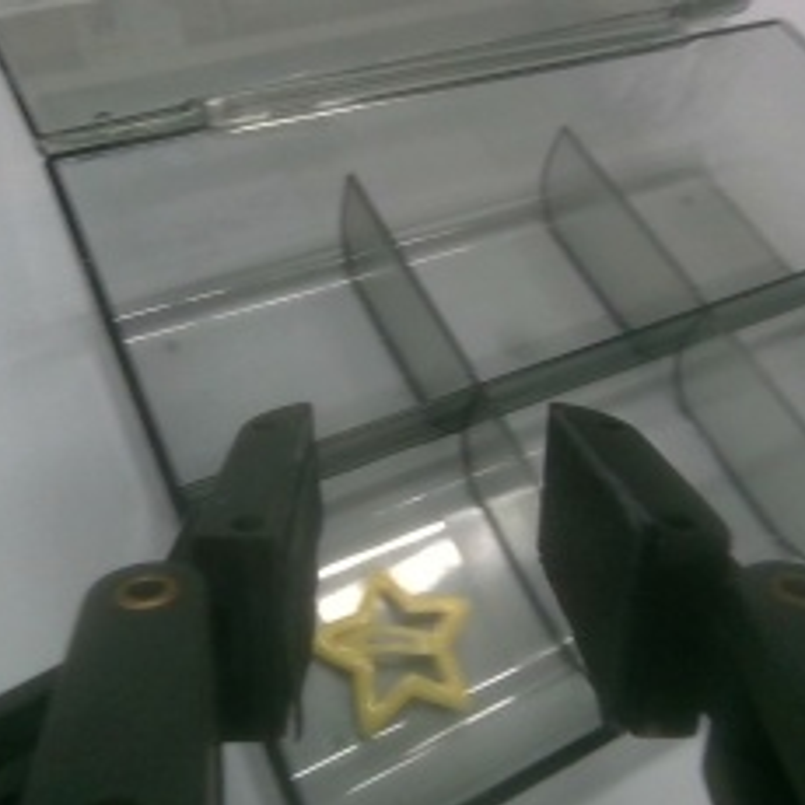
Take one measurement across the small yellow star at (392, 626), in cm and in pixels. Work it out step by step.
True span ≈ 2.6 cm
Edges: (392, 575), (392, 719)
Span in the image = 719 − 575 = 144 px
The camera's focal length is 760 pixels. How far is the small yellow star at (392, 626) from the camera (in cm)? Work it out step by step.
Distance from the camera = focal length × true span / span in the image = 760 × 2.6 / 144 = 13.7 cm
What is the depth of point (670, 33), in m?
0.18
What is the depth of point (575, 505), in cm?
9.0
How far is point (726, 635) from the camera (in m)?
0.07
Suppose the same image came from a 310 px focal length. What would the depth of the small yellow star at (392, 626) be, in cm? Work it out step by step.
Distance from the camera = focal length × true span / span in the image = 310 × 2.6 / 144 = 5.6 cm
